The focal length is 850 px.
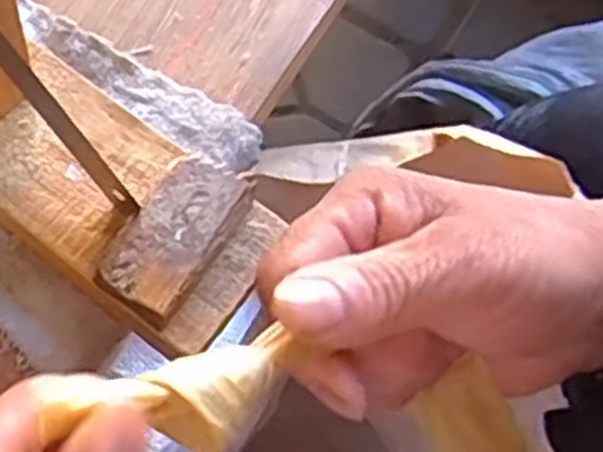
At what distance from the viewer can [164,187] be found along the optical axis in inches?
11.00

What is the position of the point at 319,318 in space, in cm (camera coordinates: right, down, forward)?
(0.3, 2.3, 23.0)

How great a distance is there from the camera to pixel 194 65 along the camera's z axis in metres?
0.34

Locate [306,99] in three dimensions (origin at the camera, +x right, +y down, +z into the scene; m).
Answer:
(0.002, -0.130, 0.892)

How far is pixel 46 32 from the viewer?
0.32 m

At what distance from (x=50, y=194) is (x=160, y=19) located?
0.333 ft

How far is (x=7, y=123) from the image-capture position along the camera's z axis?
287 mm

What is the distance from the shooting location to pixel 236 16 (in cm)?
35.2

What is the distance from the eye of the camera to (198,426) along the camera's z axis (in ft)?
0.72

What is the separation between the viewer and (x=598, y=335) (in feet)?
0.94

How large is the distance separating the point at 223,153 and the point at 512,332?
11.8 cm

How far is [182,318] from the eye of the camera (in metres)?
0.28

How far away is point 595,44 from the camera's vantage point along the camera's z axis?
2.496ft

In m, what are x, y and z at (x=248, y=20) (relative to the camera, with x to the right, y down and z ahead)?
(-0.022, -0.085, 0.353)
